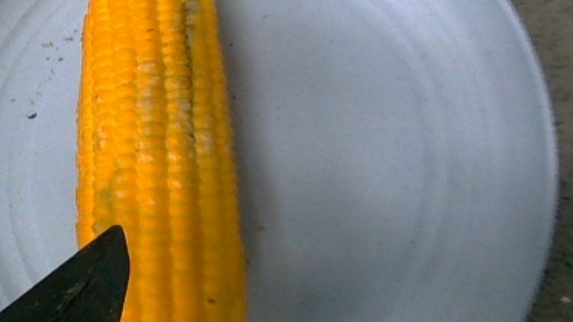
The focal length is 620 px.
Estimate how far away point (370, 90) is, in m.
0.228
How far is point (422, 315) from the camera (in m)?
0.203
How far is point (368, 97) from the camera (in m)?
0.227
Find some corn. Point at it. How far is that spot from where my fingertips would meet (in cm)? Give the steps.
Where the fingertips would meet: pixel (364, 242), depth ≈ 10.0 cm
Corn: pixel (159, 134), depth ≈ 17.6 cm
Ahead = object depth - fingertip depth = 17.6 - 10.0 = 7.6 cm
Right of the fingertips ≈ -5.3 cm
Down from the fingertips ≈ -1.4 cm
Straight-line distance = √(ahead² + right² + down²) = √(7.6² + (-5.3)² + (-1.4)²) = 9.4 cm
